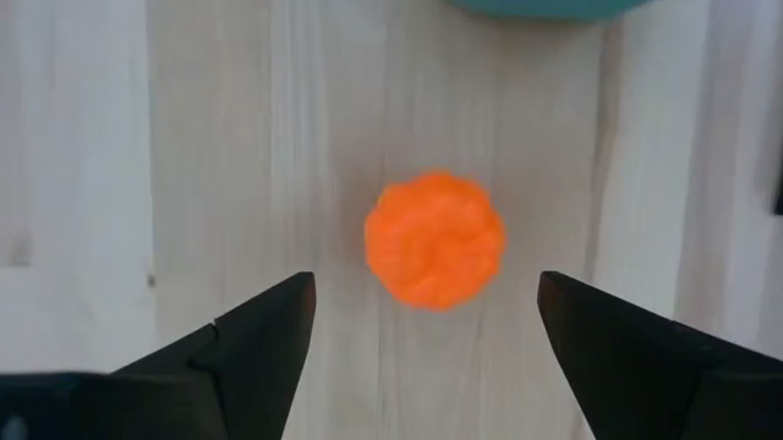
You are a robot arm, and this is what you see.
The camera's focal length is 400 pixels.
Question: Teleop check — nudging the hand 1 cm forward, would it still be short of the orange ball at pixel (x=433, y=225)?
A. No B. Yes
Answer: B.

